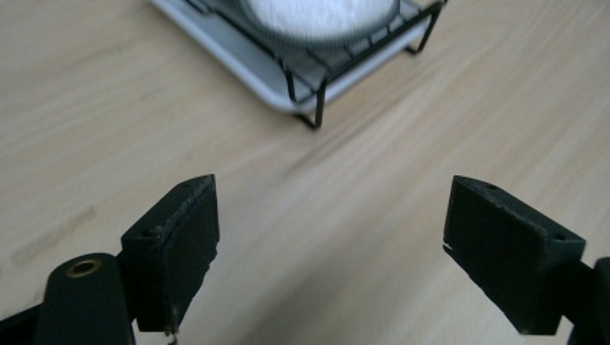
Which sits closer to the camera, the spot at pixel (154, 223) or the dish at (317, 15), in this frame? spot at pixel (154, 223)
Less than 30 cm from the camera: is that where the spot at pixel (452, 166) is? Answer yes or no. yes
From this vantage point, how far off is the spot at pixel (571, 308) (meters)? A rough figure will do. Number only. 0.07
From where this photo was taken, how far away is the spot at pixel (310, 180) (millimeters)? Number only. 174
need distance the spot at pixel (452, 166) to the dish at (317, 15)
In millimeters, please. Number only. 117
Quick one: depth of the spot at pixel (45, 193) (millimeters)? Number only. 163
